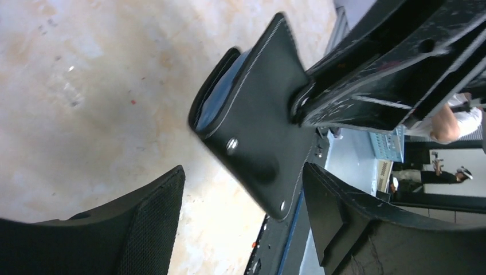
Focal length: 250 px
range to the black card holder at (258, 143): 5.1 inches
